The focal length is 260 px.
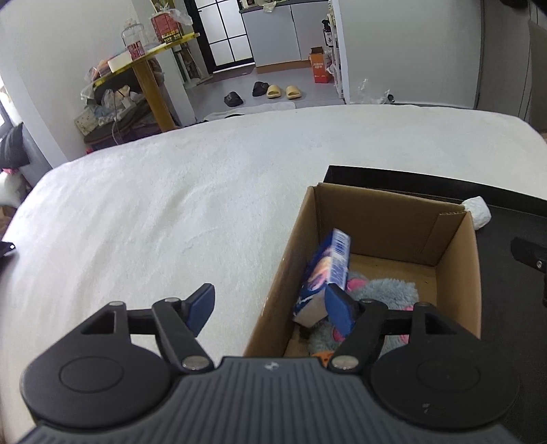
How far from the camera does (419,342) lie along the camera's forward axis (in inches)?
2.45

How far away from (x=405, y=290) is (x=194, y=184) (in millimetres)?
404

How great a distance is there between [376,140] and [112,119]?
1346 millimetres

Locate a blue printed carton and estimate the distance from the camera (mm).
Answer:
(330, 269), 162 mm

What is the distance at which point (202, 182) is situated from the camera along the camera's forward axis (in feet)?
1.503

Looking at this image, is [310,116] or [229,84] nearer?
[310,116]

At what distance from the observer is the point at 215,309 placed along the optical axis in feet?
0.917

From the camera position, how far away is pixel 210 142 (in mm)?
553

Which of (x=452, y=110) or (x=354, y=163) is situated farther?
(x=452, y=110)

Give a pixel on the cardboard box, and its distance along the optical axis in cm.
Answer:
[273, 293], 16.9 cm

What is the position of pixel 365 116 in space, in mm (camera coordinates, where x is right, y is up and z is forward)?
(210, 245, 495)

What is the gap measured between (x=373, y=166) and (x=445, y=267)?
0.227 meters

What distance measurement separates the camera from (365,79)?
1.193m

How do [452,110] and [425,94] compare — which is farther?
[425,94]

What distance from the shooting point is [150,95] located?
0.912 metres

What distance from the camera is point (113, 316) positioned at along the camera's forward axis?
0.261 ft

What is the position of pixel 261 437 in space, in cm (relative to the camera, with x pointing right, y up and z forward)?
(-0.2, -4.0, 3.6)

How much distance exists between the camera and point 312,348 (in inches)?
7.60

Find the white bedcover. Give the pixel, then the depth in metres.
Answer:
[154, 218], 0.420 metres

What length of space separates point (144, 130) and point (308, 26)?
5.939 ft
